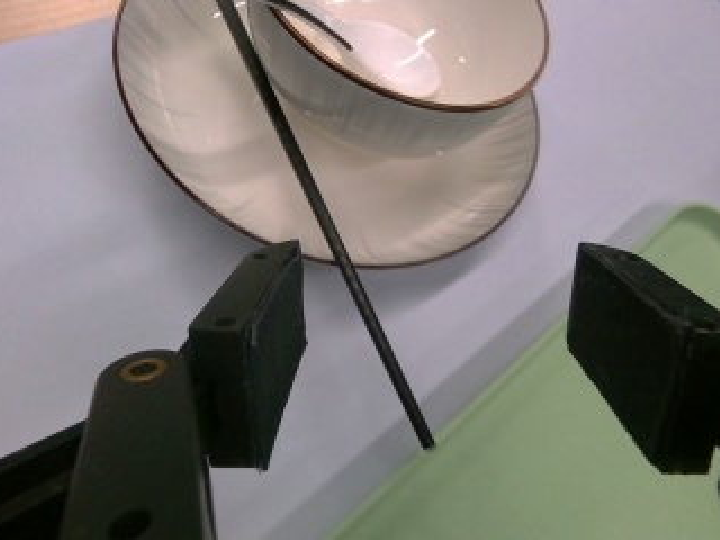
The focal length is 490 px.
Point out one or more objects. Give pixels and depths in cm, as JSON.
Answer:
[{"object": "saucer", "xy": [194, 136], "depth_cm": 19.5}]

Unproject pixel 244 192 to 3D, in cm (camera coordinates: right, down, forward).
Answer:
(-4.5, -3.0, 19.3)

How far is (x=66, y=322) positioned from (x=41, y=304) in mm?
10

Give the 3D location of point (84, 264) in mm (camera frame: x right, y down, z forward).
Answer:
(-99, -2, 181)

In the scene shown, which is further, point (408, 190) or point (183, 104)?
point (408, 190)

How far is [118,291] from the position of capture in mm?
181

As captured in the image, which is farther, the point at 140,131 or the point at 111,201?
the point at 111,201

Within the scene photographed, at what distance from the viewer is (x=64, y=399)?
0.164m

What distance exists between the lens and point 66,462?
0.067 metres

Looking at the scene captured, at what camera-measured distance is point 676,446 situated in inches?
2.82

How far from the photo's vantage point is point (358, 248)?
0.191m

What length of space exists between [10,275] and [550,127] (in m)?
0.261

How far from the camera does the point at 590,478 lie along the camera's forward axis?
19.6 cm

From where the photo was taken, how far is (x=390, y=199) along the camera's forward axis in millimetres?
213

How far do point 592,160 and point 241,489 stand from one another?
0.795 feet

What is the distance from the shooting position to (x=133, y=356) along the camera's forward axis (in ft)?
0.244

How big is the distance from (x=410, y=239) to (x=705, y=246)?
18.6 centimetres
